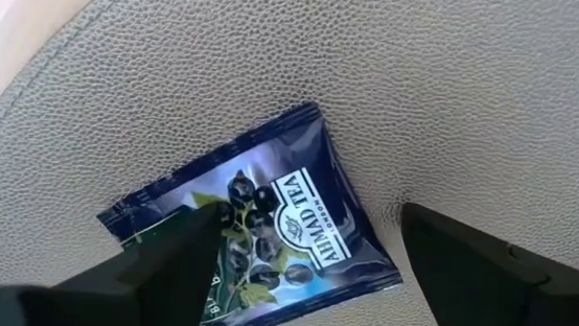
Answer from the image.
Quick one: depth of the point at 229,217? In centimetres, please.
10.2 cm
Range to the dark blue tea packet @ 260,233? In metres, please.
0.103 m
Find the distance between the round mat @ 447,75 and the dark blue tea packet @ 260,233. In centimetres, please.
7.1 cm
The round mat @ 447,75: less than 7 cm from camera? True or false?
False
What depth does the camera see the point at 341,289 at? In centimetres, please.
11.1 cm
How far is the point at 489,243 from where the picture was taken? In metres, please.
0.075 m
